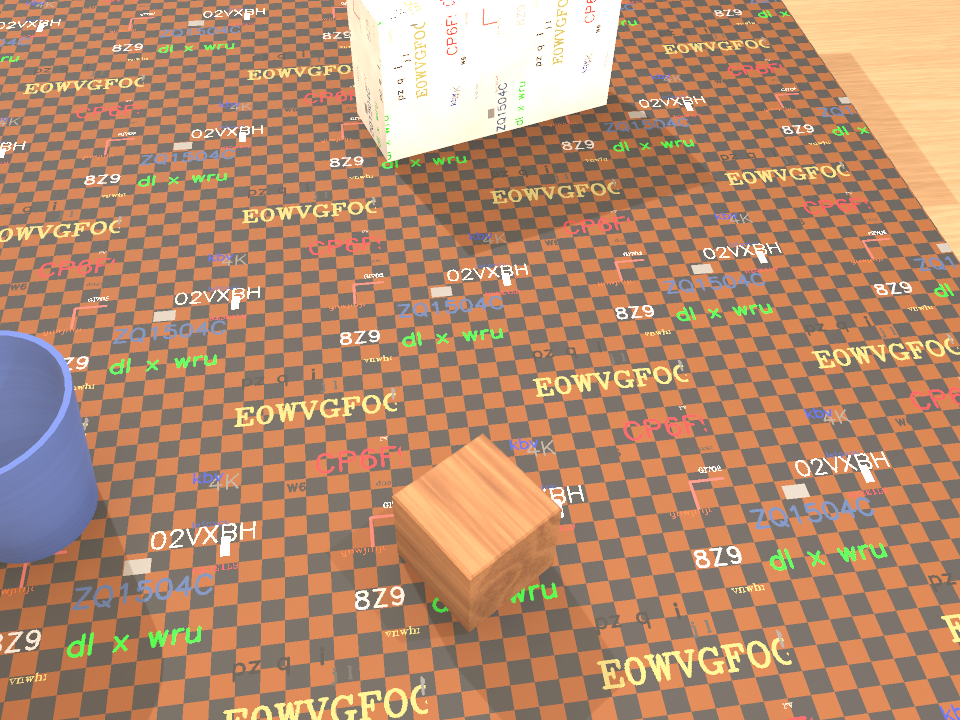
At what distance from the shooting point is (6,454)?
462mm

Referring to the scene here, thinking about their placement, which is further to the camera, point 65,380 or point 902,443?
point 902,443

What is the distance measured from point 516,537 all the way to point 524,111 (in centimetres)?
36.6

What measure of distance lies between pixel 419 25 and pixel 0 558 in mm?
379

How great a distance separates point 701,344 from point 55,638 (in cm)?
36.6

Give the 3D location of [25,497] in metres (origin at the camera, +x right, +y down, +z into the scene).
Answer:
(-0.193, 0.059, 0.393)

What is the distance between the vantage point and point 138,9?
0.76m

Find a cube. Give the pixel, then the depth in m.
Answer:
(476,530), 0.393 m

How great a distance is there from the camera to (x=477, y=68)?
612 mm

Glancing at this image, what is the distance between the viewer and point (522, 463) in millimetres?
479

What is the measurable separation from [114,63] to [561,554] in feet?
1.72

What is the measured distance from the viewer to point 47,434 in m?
0.38

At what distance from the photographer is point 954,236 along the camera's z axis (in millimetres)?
1791

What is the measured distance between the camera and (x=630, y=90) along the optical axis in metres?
0.70

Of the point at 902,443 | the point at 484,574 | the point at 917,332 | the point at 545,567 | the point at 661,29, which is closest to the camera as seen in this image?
the point at 484,574

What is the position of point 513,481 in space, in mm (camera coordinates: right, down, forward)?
(15, 54, 409)

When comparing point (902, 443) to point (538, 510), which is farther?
point (902, 443)

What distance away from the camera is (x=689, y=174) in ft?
2.08
